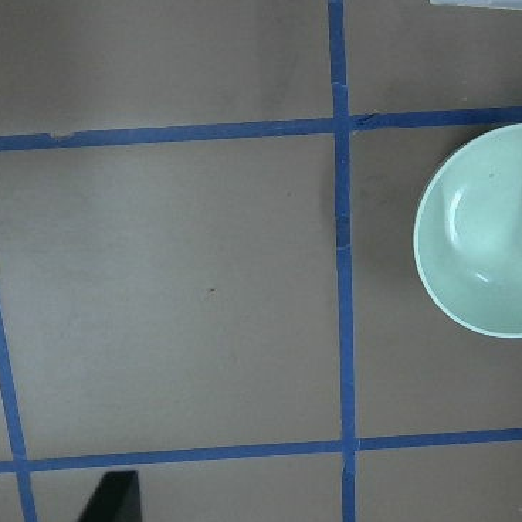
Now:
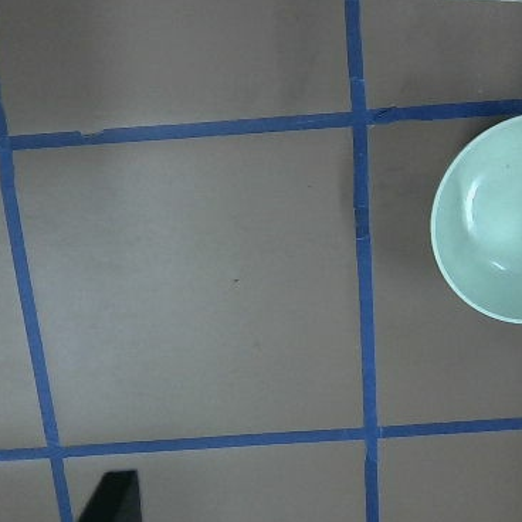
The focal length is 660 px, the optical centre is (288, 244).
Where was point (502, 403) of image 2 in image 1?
[482, 415]
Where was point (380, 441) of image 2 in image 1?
[358, 454]
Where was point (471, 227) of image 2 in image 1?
[454, 238]
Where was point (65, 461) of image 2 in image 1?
[32, 475]
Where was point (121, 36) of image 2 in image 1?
[94, 35]
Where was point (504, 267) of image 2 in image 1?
[486, 278]
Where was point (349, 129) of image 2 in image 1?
[331, 136]
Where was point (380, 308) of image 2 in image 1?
[361, 319]
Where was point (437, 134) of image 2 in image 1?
[421, 142]
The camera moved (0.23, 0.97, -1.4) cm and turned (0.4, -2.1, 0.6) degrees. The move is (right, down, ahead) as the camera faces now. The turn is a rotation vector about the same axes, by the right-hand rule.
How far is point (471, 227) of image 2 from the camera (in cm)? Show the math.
Match in image 1: (454, 238)
Lens distortion: small
Corrected for the turn = (454, 238) rotated by (-0.4, 2.1, -0.6) degrees = (480, 241)
Shift in y = 241 − 227 = 14 px
Pixels from centre = 241 − 244 = -3 px
Depth = (focal length × move down − pixels from centre × move ahead) ÷ shift = (660 × 0.97 − (-3) × (-1.4)) ÷ 14 = (640.2 − 4.2) ÷ 14 = 636 ÷ 14 = 45.4 cm
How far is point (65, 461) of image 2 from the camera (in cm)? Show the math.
Match in image 1: (32, 475)
Lens distortion: small
Corrected for the turn = (32, 475) rotated by (-0.4, 2.1, -0.6) degrees = (61, 480)
Shift in y = 480 − 461 = 19 px
Pixels from centre = 480 − 244 = 236 px
Depth = (focal length × move down − pixels from centre × move ahead) ÷ shift = (660 × 0.97 − 236 × (-1.4)) ÷ 19 = (640.2 − (-330.4)) ÷ 19 = 970.6 ÷ 19 = 51.1 cm
